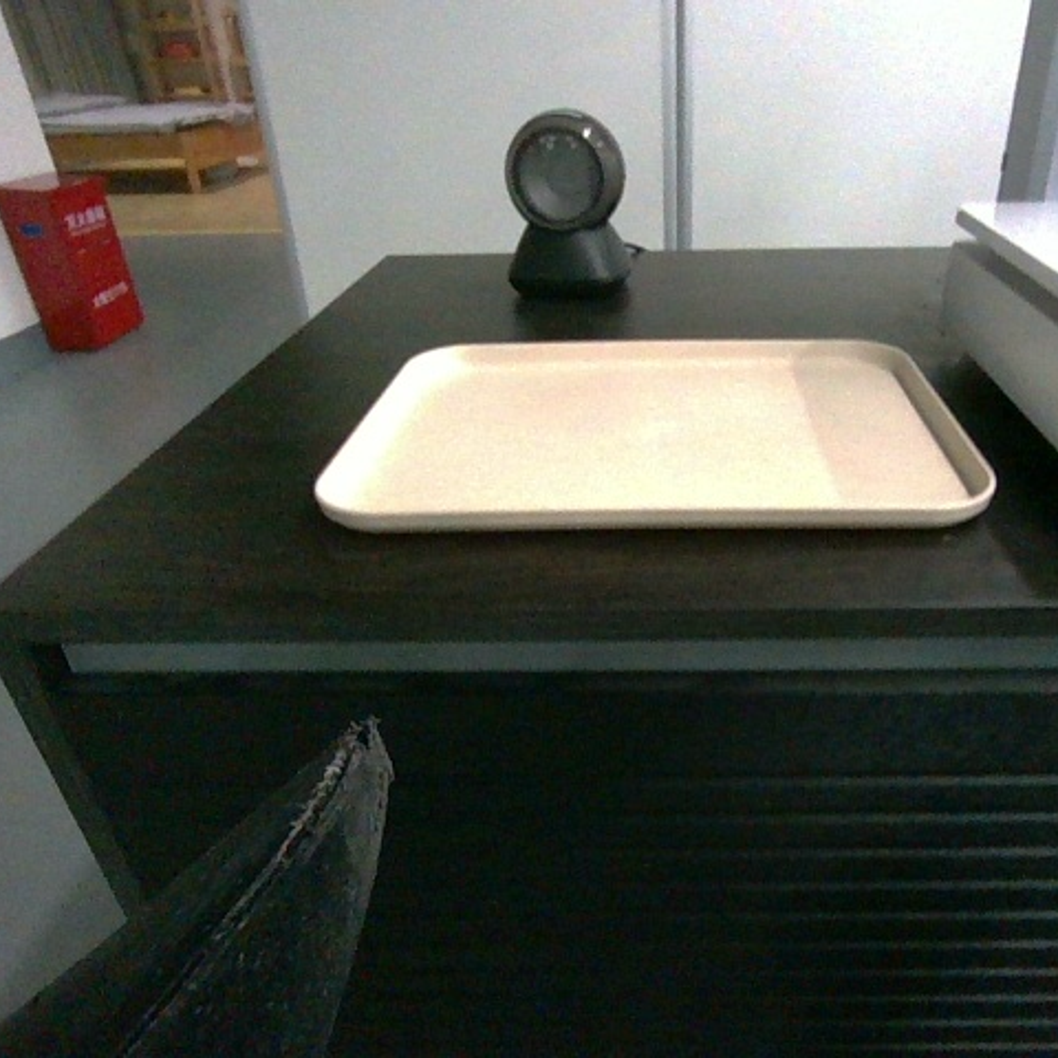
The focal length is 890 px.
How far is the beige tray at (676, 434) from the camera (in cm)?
44.3
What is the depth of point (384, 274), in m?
0.789
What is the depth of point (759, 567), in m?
0.361
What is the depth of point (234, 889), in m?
0.073
